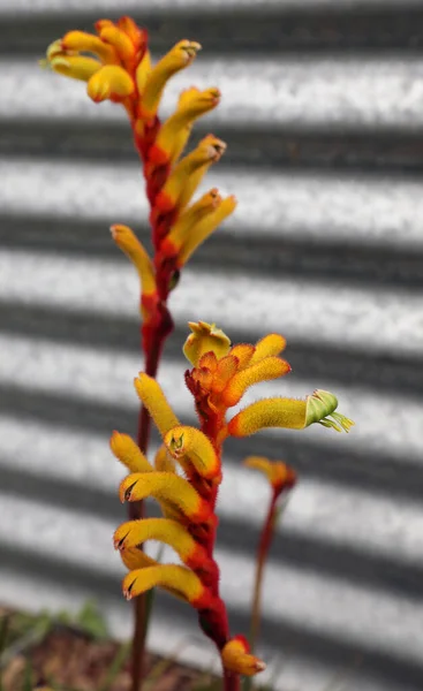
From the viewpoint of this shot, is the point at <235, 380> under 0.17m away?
No.
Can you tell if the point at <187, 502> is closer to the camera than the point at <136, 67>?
Yes.
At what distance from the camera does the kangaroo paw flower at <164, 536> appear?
Approximately 0.415m.
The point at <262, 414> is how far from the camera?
Approximately 0.406m.
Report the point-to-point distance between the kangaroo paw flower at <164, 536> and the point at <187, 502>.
Approximately 0.017m.
